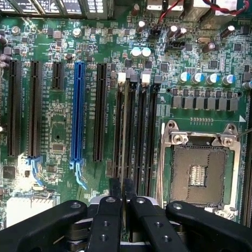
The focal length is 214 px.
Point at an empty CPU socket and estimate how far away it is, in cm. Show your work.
Position in the image: (199, 173)
Endpoints: (172, 173), (223, 177)
Span in pixels = √((223 − 172)² + (177 − 173)²) = 51 px
Actual span ≈ 4.9 cm
Distance from the camera = focal length × actual span ÷ span in pixels = 214 × 4.9 ÷ 51 = 20.6 cm
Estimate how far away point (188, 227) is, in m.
0.096
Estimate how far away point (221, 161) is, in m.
0.199
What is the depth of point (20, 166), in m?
0.206
